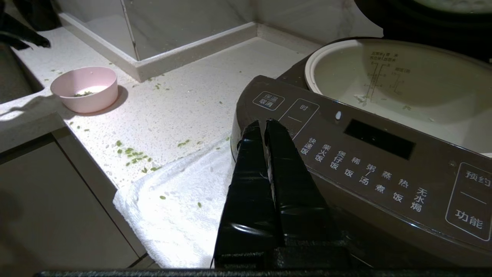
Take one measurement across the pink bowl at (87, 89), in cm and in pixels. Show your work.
Real size ~ 12.2 cm
Endpoints: (53, 93), (117, 86)
Size in the image = sqrt((117 - 53)**2 + (93 - 86)**2) = 64 px
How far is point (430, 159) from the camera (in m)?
0.153
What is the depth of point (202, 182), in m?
0.371
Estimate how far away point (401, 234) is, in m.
0.129
